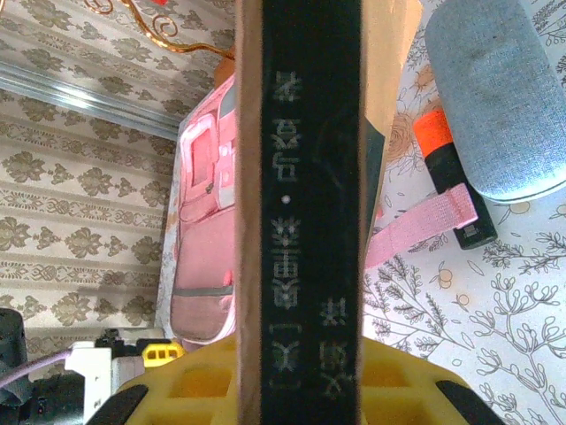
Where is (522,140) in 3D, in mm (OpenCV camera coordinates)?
(131, -40, 188)

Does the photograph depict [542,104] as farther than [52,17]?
No

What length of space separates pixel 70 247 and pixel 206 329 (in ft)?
1.773

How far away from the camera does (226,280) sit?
0.362 metres

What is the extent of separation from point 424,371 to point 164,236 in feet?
2.822

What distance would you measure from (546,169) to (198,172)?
429 millimetres

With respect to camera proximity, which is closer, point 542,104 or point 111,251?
point 542,104

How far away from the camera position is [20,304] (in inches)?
26.42

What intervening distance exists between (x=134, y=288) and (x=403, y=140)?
0.719 m

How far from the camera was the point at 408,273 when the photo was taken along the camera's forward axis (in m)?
0.269

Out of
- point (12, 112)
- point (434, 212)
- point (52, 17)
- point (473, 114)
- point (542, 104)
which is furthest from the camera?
point (12, 112)

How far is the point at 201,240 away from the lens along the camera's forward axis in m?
0.445

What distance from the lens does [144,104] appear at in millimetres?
827

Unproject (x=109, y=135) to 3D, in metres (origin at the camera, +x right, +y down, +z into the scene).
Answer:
(-0.423, -0.183, 0.821)

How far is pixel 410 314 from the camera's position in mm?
262

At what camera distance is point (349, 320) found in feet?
0.153

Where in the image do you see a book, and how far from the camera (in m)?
[305, 177], 0.047 m

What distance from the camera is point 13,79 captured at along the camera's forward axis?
70.4 centimetres
